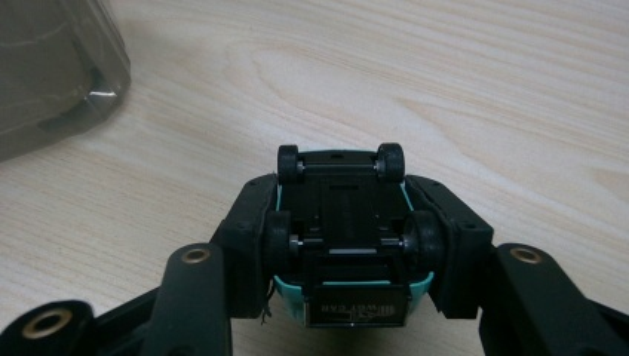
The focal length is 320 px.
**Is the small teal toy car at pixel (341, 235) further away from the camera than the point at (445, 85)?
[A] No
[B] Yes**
[A] No

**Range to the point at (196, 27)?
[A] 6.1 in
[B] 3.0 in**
[A] 6.1 in

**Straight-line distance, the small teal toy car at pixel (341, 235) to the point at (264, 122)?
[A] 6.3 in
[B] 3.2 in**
[B] 3.2 in

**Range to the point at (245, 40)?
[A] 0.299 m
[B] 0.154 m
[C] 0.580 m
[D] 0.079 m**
[B] 0.154 m

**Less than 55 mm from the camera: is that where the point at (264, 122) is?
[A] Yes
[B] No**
[B] No

